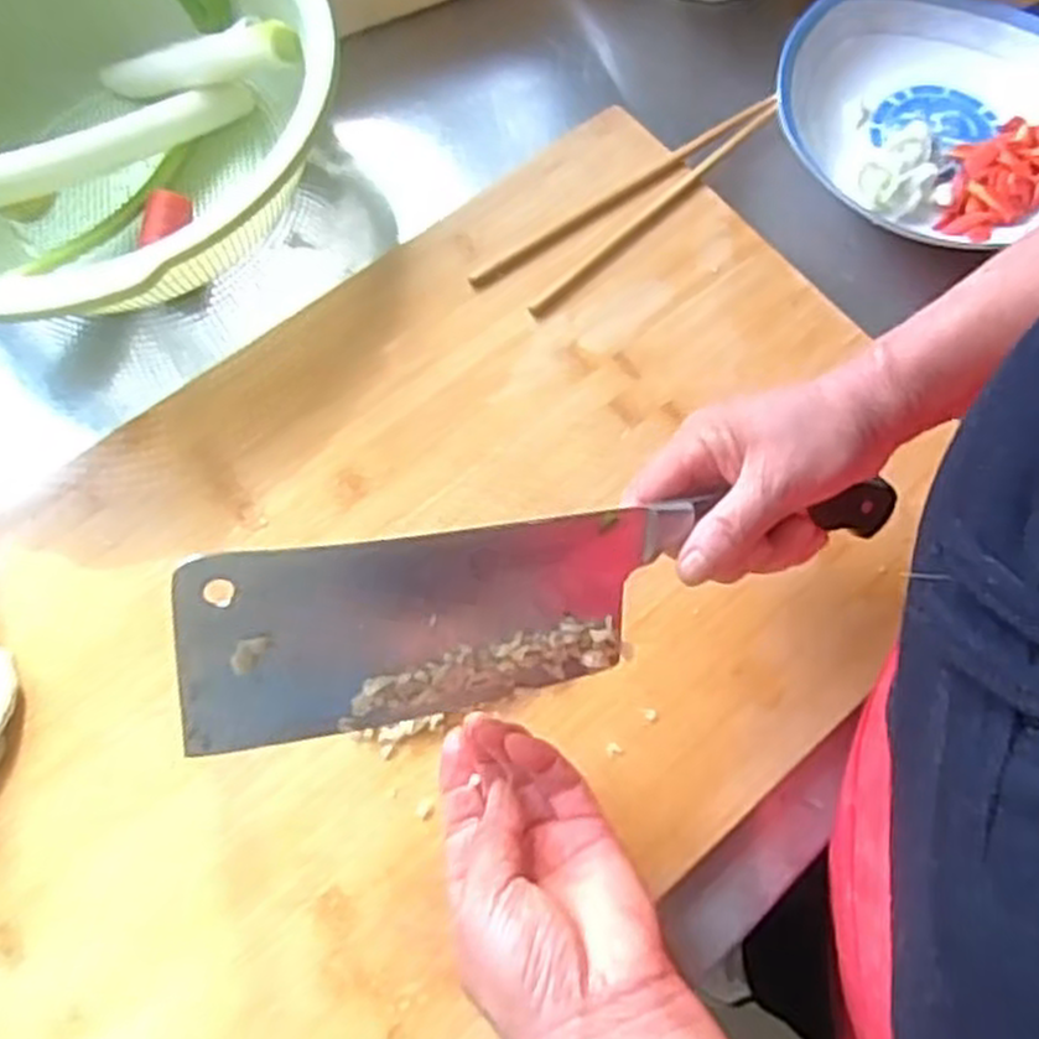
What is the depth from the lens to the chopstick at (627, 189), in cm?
58.2
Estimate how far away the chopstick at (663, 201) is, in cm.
57.7
